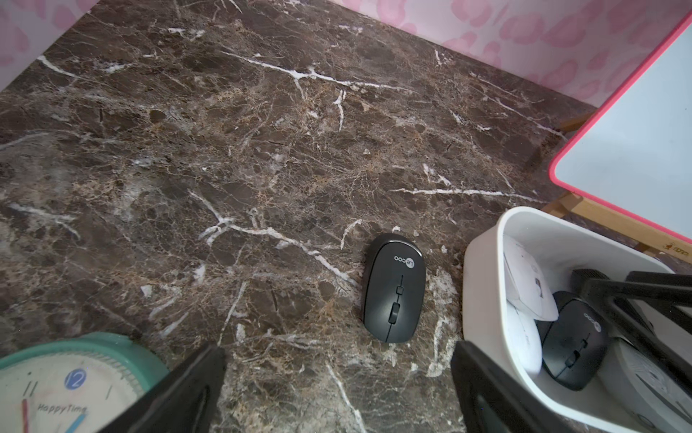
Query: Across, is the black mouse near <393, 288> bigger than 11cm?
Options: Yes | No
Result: No
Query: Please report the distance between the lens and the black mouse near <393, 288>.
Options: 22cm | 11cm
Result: 22cm
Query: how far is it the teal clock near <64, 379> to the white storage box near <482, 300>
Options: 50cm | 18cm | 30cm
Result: 30cm
